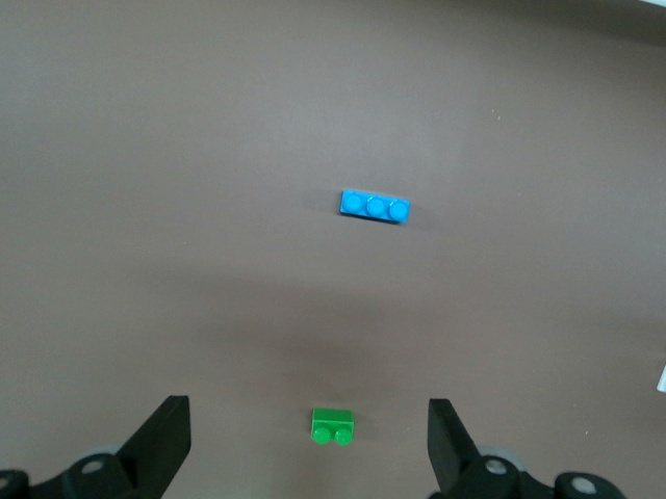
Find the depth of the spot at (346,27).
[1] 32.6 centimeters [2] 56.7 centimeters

[2]

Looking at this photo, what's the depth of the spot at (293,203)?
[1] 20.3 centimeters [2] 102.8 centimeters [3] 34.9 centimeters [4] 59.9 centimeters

[4]

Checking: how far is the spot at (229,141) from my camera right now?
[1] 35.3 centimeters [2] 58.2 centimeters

[2]

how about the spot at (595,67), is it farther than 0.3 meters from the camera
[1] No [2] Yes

[2]

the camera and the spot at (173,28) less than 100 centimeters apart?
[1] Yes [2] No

[1]

